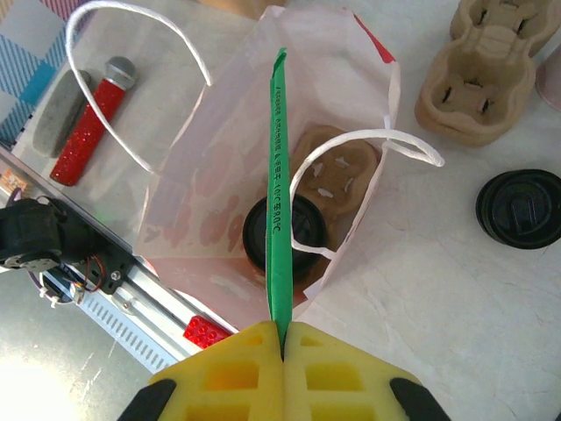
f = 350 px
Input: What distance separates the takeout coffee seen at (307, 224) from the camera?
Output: approximately 35.5 cm
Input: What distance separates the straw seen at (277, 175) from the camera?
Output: approximately 13.0 cm
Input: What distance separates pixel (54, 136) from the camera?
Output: approximately 57.4 cm
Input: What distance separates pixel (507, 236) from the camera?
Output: approximately 39.1 cm
